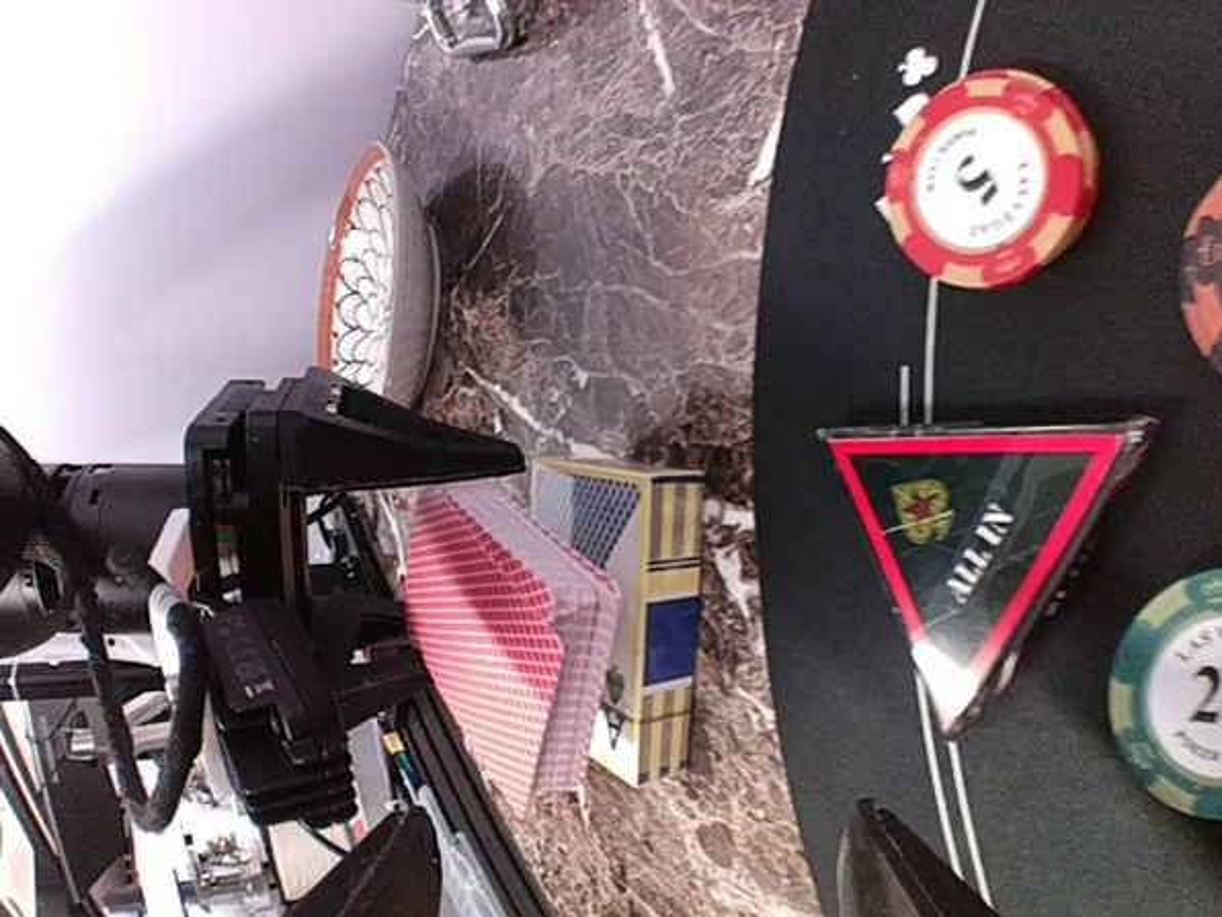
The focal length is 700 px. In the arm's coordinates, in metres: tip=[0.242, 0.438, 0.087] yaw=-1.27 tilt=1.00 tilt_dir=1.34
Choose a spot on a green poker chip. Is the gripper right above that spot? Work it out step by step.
Green poker chip: at (1210, 696)
Where the gripper would land: (912, 734)
Error right in the image ≈ 0.063 m
Error up in the image ≈ 0.021 m
Image right, in the arm's axes = (cos(yaw), sin(yaw)) = (cos(-1.27), sin(-1.27)) = (0.296, -0.955)
Image up, in the arm's axes = (-sin(yaw), cos(yaw)) = (0.955, 0.296)
Move = error right · image right + error up · image up = 0.063 · (0.296, -0.955) + 0.021 · (0.955, 0.296) = (0.039, -0.054) m
New position = tip + move = (0.242, 0.438) + (0.039, -0.054) = (0.281, 0.384) m
Distance to move = √(0.039² + (-0.054)²) = 0.067 m
Lined up (within 0.02 m)? 0.067 ≥ 0.02, so no
